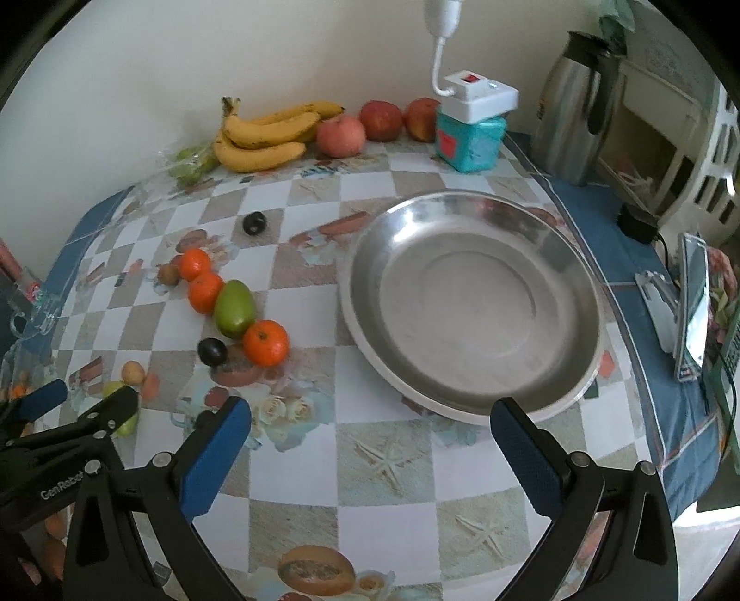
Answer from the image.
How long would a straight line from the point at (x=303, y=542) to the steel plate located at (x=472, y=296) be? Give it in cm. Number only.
24.1
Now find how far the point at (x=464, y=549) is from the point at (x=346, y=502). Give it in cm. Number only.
9.1
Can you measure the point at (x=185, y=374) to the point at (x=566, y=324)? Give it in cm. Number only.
35.1
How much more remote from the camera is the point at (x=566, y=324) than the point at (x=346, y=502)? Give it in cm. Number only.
5.1
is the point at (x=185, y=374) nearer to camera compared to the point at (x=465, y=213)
yes
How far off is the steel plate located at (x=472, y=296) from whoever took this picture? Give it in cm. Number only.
24.1
